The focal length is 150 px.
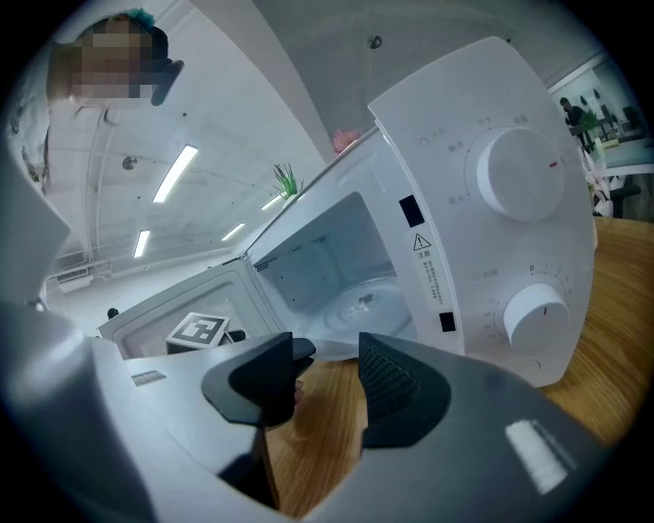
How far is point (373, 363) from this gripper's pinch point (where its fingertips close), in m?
0.046

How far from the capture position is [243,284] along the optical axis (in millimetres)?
297

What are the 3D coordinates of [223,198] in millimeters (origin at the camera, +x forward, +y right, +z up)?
(3570, -2790, 1618)

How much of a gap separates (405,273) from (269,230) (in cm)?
19.3

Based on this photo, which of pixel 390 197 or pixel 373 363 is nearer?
pixel 373 363

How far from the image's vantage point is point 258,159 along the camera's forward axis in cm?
303.5

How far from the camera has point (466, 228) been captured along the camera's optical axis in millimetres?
62

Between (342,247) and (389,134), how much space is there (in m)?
0.410

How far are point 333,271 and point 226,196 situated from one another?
4455 millimetres

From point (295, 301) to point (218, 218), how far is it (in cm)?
524.9

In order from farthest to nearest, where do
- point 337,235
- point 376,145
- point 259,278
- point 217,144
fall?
point 217,144, point 337,235, point 259,278, point 376,145

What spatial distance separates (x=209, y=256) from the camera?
448.6cm

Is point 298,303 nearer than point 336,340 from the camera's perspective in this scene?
No

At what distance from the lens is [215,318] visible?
17.2 cm

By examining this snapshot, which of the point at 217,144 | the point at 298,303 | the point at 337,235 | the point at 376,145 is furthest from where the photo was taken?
the point at 217,144

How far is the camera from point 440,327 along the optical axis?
11.6 cm

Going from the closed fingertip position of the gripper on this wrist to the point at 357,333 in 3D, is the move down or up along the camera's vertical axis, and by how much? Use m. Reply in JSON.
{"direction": "down", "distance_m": 0.068}

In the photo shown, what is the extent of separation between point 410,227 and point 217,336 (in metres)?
0.225

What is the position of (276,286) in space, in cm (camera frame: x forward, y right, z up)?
(34.1, -11.5, -6.5)

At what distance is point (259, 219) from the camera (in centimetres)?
522.7

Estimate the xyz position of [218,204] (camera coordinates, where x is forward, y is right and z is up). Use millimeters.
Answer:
(3648, -3006, 1491)

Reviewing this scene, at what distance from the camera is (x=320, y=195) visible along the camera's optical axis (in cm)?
14.8

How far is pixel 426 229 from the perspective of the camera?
0.101 m

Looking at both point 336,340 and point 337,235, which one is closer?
point 336,340

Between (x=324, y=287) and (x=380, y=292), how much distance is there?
0.185 m

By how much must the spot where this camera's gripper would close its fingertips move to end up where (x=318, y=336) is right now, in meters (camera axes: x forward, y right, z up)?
(0.161, -0.008, -0.092)

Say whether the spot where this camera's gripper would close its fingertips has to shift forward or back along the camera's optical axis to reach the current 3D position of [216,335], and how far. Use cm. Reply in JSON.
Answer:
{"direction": "forward", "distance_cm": 4.0}
